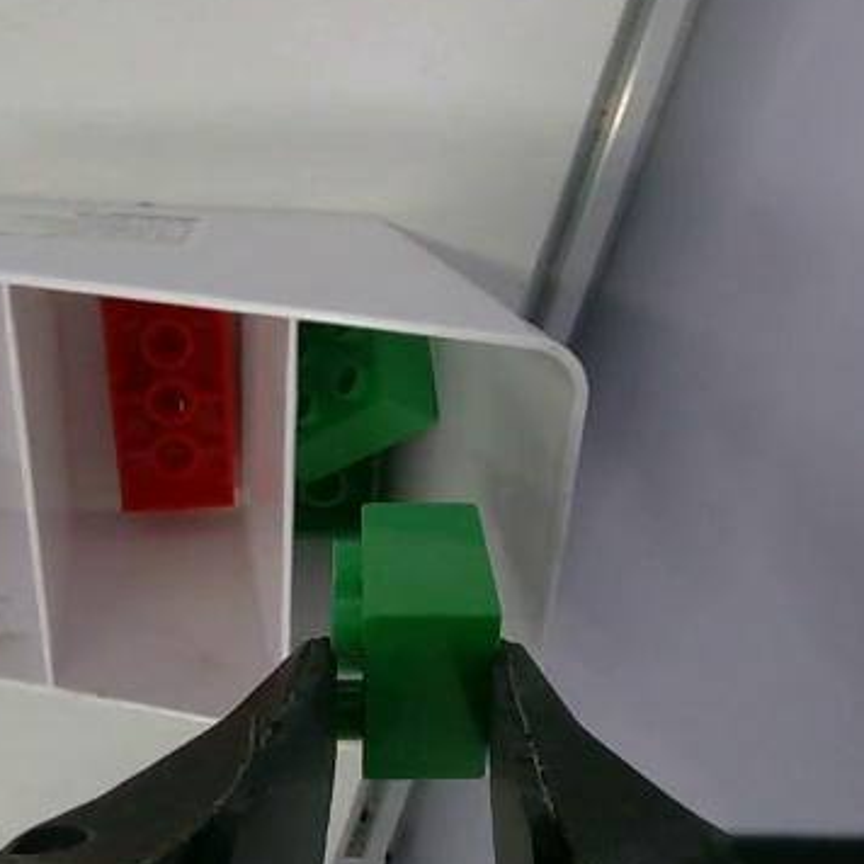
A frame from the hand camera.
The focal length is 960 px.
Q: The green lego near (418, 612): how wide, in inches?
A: 0.9 inches wide.
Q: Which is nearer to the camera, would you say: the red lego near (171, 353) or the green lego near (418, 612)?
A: The green lego is nearer the lens.
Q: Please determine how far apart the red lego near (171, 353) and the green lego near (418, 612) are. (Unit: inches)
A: Close to 6.0 inches.
